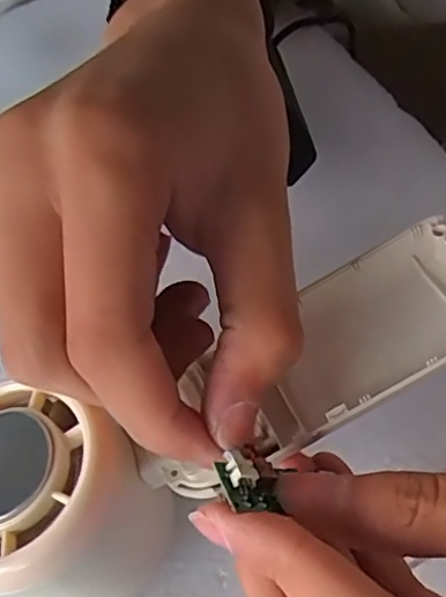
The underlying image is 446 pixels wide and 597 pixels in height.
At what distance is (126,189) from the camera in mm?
134

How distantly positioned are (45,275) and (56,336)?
1.3 cm

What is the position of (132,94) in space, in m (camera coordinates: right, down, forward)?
(-0.019, -0.042, 0.140)

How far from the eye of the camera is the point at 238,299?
0.154 m

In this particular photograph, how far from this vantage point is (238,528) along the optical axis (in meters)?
0.138

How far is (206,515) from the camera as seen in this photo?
0.144m

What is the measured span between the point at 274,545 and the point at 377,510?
2.6 cm

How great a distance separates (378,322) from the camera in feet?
0.642

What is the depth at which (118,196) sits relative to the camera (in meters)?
0.133

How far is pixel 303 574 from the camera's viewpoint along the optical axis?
0.129 meters

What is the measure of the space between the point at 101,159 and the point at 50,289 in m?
0.030

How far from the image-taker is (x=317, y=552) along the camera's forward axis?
0.433 feet

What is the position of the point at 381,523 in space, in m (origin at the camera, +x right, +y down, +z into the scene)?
(0.035, 0.050, 0.142)

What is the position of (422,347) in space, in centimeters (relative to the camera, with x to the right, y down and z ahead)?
(5.7, 1.5, 18.8)

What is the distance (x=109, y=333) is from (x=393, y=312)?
3.79 inches

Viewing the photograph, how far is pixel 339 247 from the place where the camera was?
297mm
